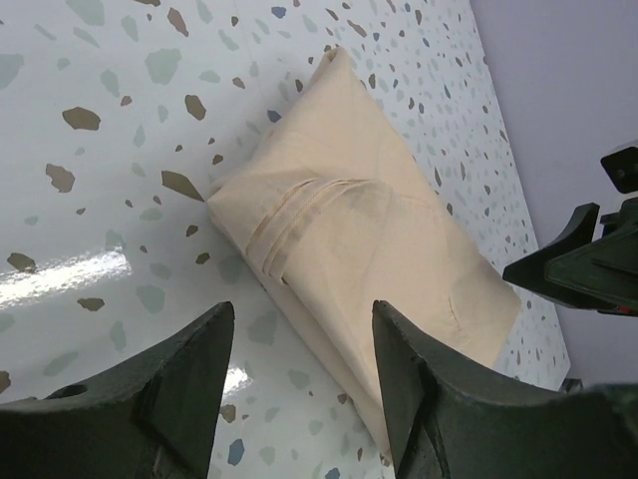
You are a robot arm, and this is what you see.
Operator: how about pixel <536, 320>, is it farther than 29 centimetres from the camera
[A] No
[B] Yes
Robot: [B]
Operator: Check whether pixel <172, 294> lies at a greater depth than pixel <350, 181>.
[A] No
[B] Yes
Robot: [B]
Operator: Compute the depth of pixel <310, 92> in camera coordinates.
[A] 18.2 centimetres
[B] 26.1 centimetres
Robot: [B]
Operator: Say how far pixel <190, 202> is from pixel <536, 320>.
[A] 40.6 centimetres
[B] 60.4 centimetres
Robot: [B]
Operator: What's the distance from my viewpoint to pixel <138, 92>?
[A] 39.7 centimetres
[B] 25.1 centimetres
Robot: [B]
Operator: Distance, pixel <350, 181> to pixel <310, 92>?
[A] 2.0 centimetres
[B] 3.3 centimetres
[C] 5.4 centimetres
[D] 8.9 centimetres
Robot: [D]
